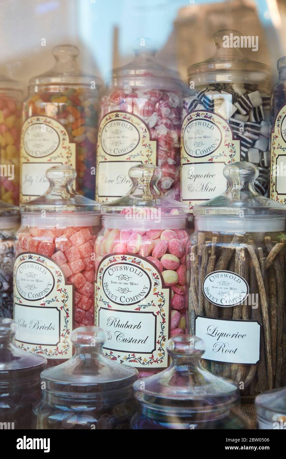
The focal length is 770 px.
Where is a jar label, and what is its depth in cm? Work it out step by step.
Pixel: (133, 311)
Edge pixels: (120, 253), (146, 369)
Apparent size = sqrt((146 - 120)**2 + (369 - 253)**2) = 119 px
Actual size ~ 15.3 cm
Distance from the camera = focal length * actual size / apparent size = 770 * 15.3 / 119 = 99.0 cm
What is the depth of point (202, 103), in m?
1.080
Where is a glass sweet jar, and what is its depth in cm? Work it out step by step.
Pixel: (140, 272)
Edge pixels: (140, 375), (146, 164)
Apparent size = sqrt((146 - 140)**2 + (375 - 164)**2) = 211 px
Actual size ~ 27.4 cm
Distance from the camera = focal length * actual size / apparent size = 770 * 27.4 / 211 = 100.0 cm
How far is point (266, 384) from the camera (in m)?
0.941
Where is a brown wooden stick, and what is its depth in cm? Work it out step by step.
Pixel: (264, 314)
Edge pixels: (252, 245), (271, 387)
Apparent size = sqrt((271 - 252)**2 + (387 - 245)**2) = 143 px
Actual size ~ 17.4 cm
Distance from the camera = focal length * actual size / apparent size = 770 * 17.4 / 143 = 93.7 cm
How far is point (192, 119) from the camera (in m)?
1.087
